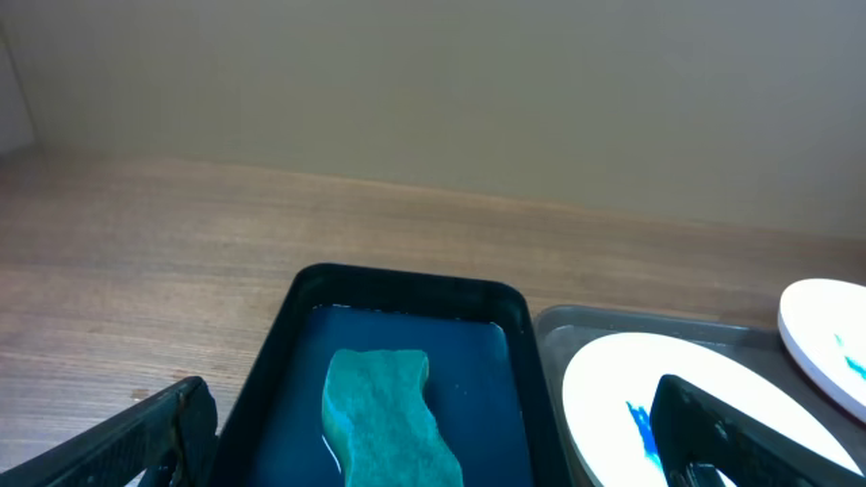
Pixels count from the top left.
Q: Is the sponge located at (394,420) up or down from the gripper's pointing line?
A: down
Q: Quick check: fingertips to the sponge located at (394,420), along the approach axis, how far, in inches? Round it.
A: ~4 inches
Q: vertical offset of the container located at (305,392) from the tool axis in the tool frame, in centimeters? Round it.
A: down: 15 centimeters
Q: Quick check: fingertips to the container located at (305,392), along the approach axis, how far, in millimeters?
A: ~153 millimeters
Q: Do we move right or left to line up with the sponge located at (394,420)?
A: left
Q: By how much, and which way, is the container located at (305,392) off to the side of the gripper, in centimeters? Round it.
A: left: 9 centimeters
